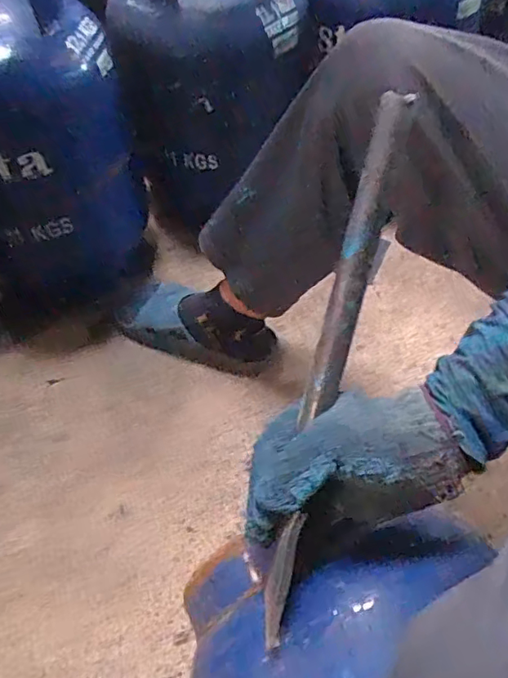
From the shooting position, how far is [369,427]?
315mm

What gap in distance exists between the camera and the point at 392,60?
0.43 metres

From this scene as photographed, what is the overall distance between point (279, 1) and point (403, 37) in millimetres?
381

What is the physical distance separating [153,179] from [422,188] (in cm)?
51.2

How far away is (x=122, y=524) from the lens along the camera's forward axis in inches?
26.62

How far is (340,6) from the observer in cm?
76.7

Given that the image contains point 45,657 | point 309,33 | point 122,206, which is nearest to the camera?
point 45,657

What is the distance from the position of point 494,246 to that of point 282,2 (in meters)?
0.51

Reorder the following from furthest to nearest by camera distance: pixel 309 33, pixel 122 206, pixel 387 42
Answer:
1. pixel 122 206
2. pixel 309 33
3. pixel 387 42

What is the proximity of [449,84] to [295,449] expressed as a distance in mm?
316

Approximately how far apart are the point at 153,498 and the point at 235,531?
118 millimetres

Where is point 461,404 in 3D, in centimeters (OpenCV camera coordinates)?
(12.6, 4.0, 31.8)

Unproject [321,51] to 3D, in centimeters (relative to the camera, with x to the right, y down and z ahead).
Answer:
(10.2, -43.4, 79.5)

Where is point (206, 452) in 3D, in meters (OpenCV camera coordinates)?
(-0.066, 0.157, 0.730)

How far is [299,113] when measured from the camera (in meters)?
0.49

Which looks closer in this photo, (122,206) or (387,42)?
(387,42)

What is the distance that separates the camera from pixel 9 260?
0.79m

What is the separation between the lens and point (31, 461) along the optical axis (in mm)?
731

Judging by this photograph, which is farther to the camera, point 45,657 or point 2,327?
point 2,327

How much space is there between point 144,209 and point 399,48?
534mm

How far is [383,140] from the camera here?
31.1 cm

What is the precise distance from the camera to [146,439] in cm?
75.1
